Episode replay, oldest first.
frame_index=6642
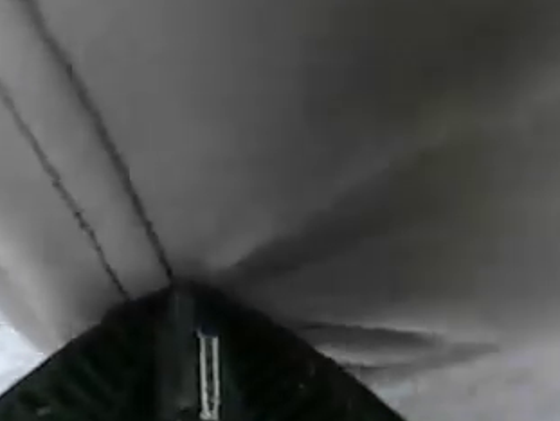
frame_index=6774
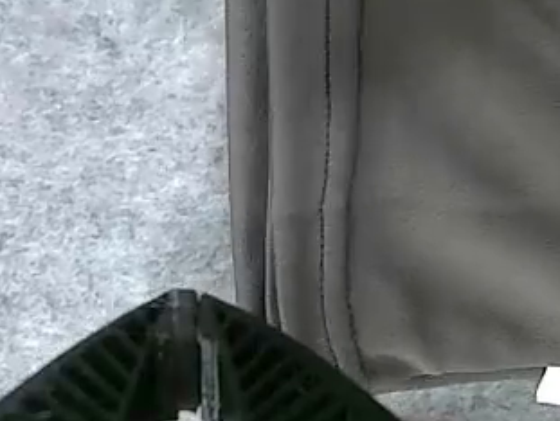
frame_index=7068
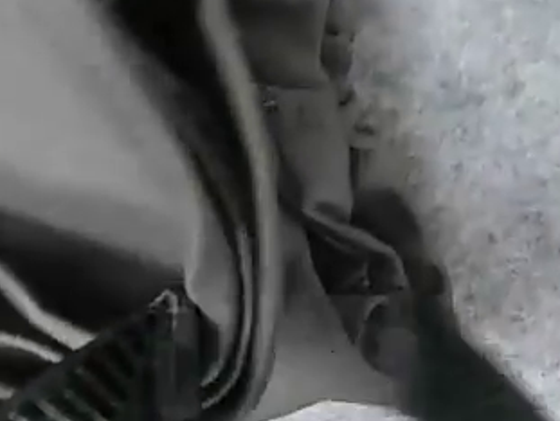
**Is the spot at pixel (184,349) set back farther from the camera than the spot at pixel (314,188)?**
No

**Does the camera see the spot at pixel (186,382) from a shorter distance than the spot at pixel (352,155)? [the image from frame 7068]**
Yes

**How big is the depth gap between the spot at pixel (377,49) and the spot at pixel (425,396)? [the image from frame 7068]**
4.6 centimetres

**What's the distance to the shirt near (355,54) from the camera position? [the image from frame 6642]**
9.7 centimetres

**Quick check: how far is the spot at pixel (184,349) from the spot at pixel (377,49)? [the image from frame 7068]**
6.6 centimetres

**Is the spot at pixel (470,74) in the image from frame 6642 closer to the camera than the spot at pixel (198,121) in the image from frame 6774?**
Yes

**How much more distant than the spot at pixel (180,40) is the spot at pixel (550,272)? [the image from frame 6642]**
4.0 centimetres

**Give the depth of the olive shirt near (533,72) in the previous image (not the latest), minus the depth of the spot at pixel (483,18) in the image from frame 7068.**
2.6 centimetres

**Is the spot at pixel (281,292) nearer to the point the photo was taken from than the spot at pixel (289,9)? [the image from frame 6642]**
No

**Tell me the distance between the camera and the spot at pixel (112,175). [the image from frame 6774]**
17.7 centimetres

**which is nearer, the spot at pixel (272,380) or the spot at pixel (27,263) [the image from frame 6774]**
The spot at pixel (272,380)

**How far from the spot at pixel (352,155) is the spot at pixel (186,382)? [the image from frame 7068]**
5.8 centimetres

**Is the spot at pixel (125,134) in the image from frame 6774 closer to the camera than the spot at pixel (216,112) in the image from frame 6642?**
No

